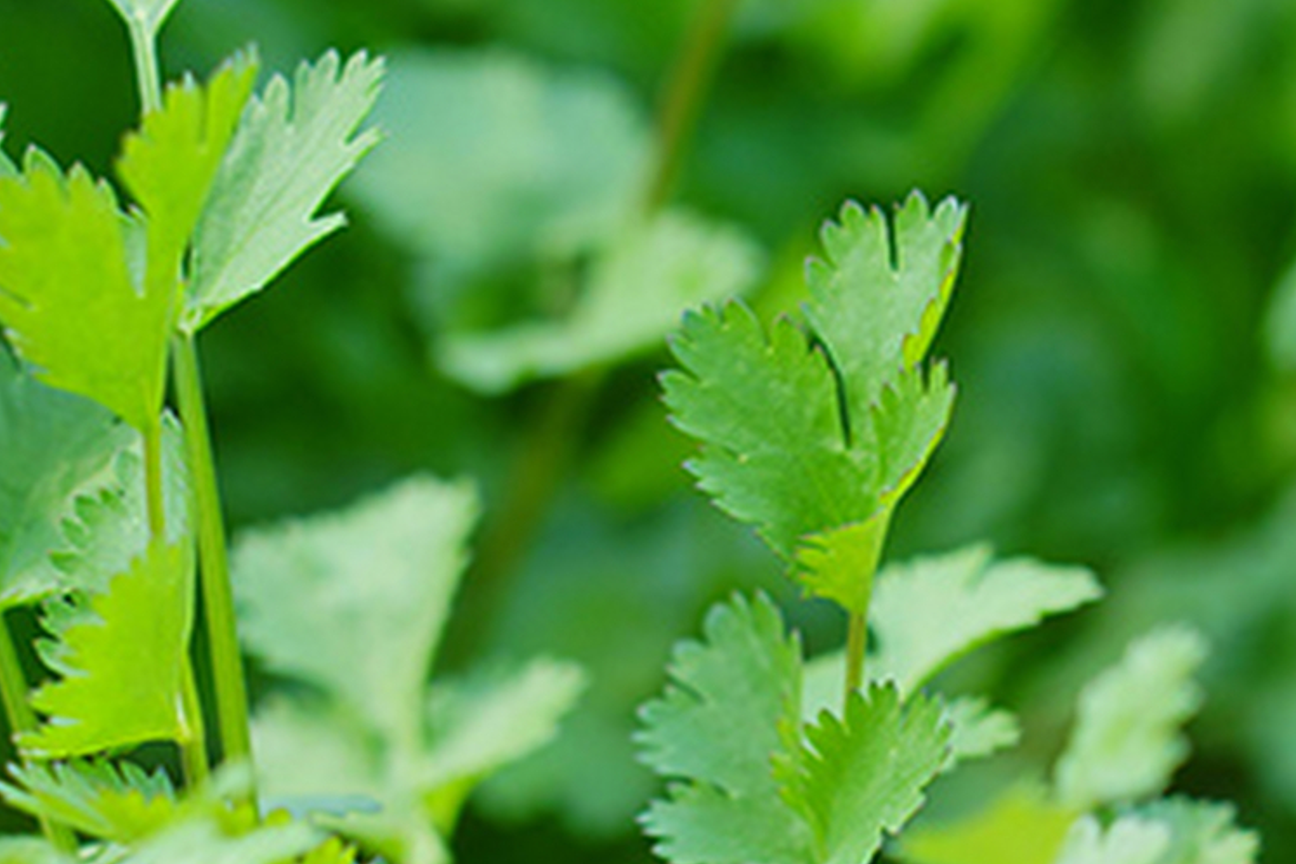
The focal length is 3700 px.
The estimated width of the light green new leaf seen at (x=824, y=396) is 2.9 cm.
